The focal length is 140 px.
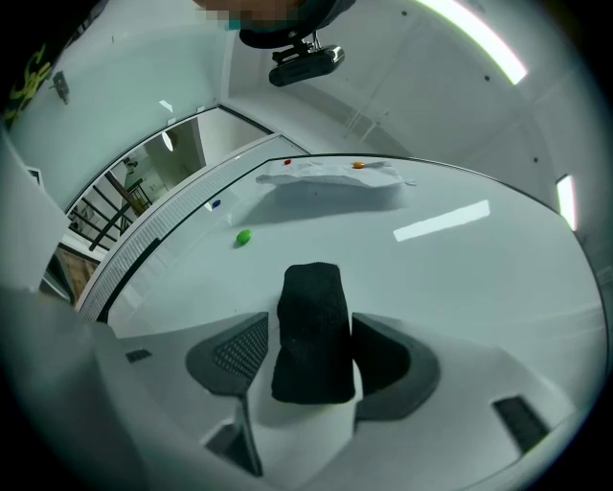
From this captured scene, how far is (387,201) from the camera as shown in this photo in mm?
194

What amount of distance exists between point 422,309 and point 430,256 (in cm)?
5.7

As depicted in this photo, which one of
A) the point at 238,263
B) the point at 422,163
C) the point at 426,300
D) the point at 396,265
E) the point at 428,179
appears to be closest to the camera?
the point at 426,300

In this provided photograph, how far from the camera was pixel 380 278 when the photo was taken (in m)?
0.119

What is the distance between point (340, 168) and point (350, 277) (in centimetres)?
29.4

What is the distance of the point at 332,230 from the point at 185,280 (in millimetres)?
239

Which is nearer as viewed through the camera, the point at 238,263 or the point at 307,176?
the point at 238,263

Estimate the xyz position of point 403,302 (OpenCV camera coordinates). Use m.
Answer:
(0.077, 0.047, 0.098)

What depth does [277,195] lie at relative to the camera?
30.9 centimetres

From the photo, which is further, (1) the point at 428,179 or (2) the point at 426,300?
(1) the point at 428,179

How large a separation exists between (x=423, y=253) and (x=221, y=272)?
0.240 meters

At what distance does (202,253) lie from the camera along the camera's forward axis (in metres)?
0.226

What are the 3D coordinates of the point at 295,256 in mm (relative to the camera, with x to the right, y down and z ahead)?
(-14, 15, 164)

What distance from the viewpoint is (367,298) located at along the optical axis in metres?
0.110

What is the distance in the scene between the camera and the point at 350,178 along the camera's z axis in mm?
215

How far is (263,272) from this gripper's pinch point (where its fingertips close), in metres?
0.070

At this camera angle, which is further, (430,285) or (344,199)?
(344,199)

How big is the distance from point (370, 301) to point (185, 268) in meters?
0.285

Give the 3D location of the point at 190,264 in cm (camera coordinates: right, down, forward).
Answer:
(-20.8, 3.6, 21.4)

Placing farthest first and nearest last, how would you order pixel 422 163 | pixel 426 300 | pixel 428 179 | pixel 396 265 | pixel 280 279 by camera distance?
pixel 422 163 → pixel 428 179 → pixel 280 279 → pixel 396 265 → pixel 426 300

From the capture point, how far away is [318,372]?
0.073m

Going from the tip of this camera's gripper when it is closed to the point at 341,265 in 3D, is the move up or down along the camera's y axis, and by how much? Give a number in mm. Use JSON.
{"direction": "up", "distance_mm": 32}

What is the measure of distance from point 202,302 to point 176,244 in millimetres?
267

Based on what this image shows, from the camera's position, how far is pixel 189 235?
1.011 ft

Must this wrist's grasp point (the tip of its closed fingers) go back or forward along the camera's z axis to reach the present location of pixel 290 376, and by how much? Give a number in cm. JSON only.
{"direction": "back", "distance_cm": 3.4}

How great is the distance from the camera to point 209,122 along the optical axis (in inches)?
39.56

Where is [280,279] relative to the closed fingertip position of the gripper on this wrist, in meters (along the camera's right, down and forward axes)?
(-0.021, -0.016, 0.040)
